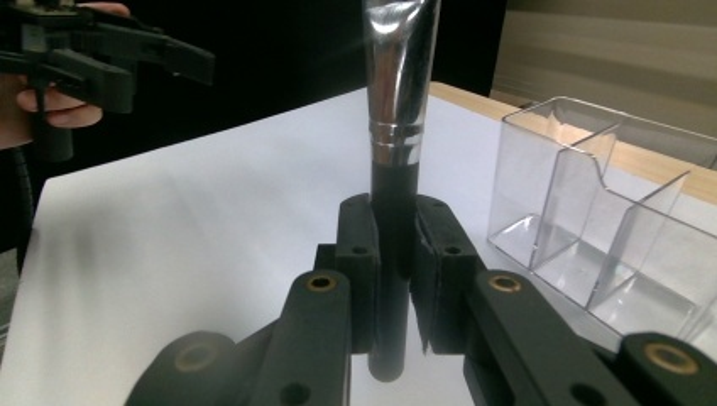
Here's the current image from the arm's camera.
The distance from the camera to pixel <357, 136> is 45.5 centimetres.
As the crow flies, pixel <82, 225> to the organizer at pixel <609, 229> is 42.8 centimetres.
As far as I can tell, the organizer at pixel <609, 229> is 19.0 centimetres from the camera.
Looking at pixel <198, 115> and pixel <609, 110>, what sits nearer the lens is pixel <609, 110>.
